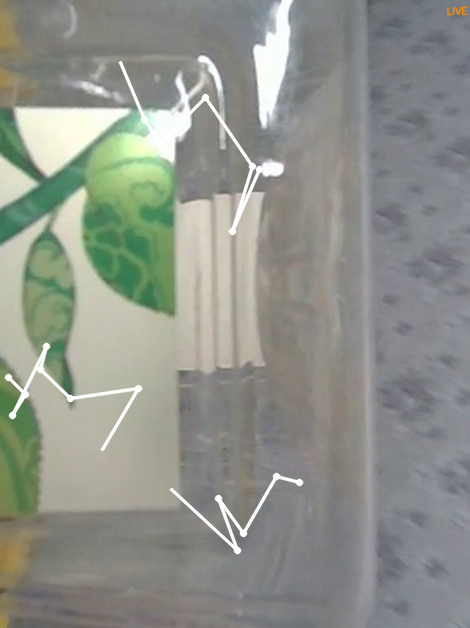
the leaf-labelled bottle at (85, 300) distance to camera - 2.3 inches
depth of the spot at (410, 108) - 26.4 inches
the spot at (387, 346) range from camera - 21.3 inches
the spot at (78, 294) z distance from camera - 2.3 inches
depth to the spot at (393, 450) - 19.3 inches
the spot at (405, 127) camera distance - 26.0 inches
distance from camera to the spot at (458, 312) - 20.1 inches
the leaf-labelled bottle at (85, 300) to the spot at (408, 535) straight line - 17.3 inches
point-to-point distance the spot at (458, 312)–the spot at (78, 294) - 19.2 inches
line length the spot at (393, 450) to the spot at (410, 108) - 14.3 inches
